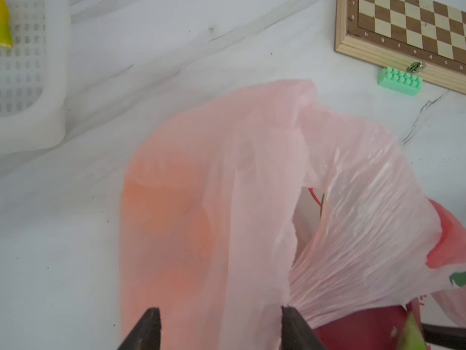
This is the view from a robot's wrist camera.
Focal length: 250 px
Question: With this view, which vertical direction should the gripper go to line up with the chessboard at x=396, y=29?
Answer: up

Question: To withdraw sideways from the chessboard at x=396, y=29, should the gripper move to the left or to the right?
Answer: left

